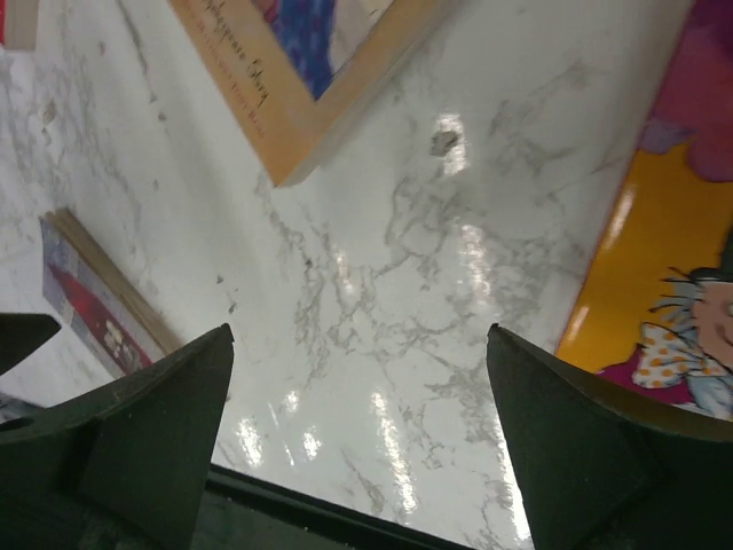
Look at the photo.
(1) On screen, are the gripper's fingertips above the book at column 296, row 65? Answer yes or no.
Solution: No.
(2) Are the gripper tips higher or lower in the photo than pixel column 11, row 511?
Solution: In the photo, the gripper tips appear higher than pixel column 11, row 511.
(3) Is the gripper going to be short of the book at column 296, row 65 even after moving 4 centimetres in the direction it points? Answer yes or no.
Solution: yes
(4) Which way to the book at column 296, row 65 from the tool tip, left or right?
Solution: Left, as far as I can tell.
